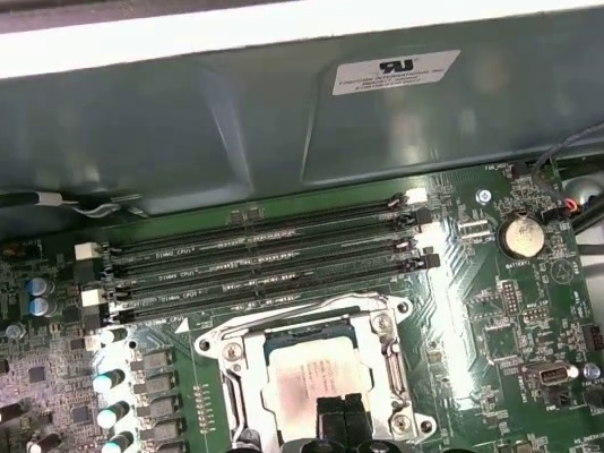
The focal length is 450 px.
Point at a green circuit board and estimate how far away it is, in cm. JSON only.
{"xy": [500, 315], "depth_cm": 21.9}
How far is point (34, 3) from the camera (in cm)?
6.5
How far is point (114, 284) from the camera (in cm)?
19.8
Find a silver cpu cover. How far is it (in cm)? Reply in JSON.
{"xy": [284, 359], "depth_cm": 20.0}
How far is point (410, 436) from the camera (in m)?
0.20
